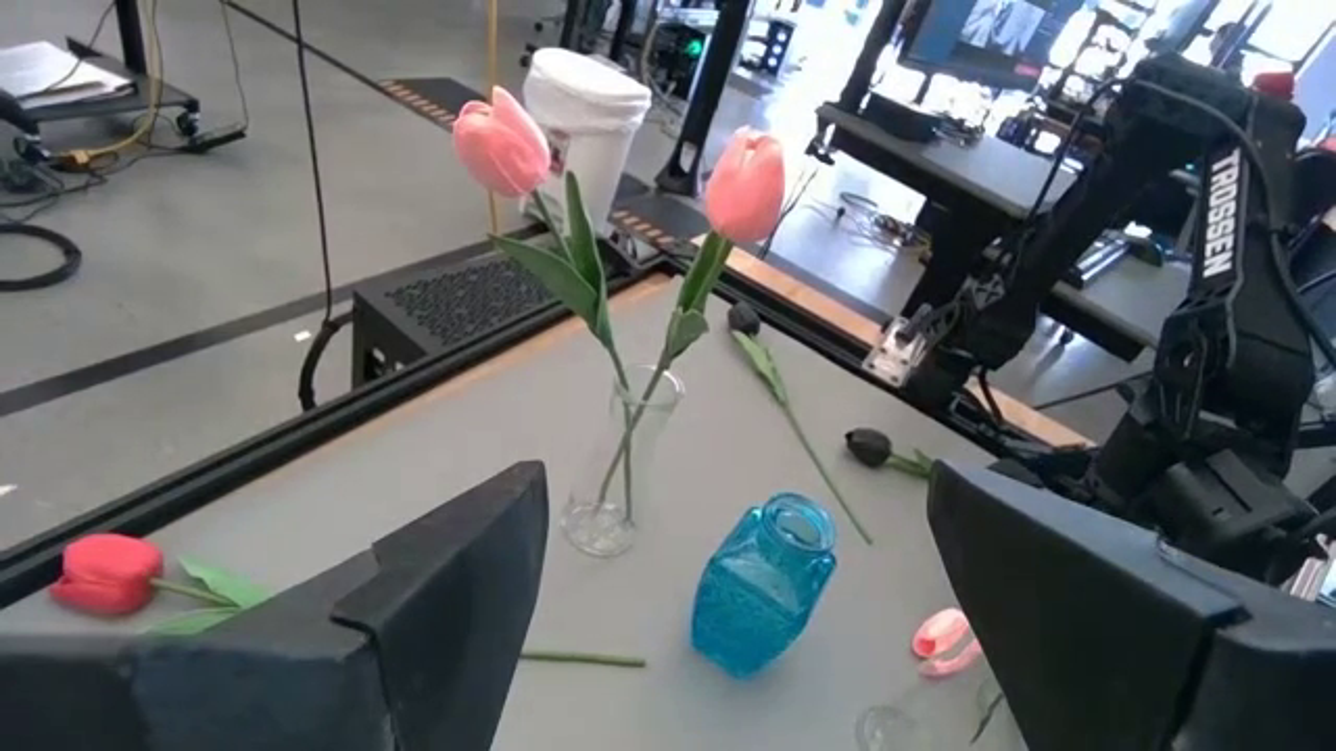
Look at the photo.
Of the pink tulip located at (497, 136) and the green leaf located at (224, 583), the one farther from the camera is the green leaf.
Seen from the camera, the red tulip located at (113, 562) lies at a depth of 0.361 m.
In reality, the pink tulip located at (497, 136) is 0.034 m wide.
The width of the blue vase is 0.062 m.
